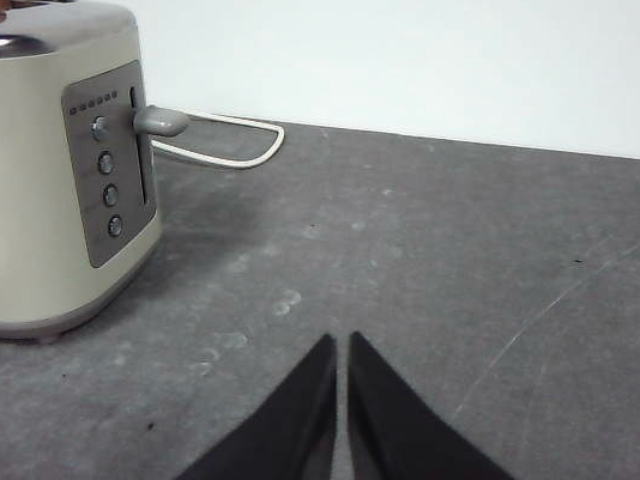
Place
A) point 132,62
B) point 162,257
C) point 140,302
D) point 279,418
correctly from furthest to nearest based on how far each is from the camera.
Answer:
point 162,257, point 140,302, point 132,62, point 279,418

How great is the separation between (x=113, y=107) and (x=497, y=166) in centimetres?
46.1

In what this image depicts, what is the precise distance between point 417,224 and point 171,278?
225mm

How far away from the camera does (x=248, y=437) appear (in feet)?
0.263

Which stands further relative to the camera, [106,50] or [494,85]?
[494,85]

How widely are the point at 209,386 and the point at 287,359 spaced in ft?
0.159

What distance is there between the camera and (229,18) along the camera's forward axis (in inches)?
27.85

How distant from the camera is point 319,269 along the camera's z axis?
424 millimetres

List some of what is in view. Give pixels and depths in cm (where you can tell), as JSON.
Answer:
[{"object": "control panel", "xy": [108, 162], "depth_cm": 32.6}, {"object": "grey side lever", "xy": [160, 121], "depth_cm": 34.0}, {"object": "looping white cord", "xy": [234, 165]}]

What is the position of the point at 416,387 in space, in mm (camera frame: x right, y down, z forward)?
(56, 86, 318)

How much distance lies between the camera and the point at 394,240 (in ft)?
1.551

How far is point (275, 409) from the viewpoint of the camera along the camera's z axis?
0.088 m

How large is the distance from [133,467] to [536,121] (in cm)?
61.7

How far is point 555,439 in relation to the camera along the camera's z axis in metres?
0.288

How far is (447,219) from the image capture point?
1.683 feet

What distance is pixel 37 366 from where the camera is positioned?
0.322 m

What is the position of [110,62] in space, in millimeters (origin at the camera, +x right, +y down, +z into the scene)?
(-120, -102, 313)

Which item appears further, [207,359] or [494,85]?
[494,85]
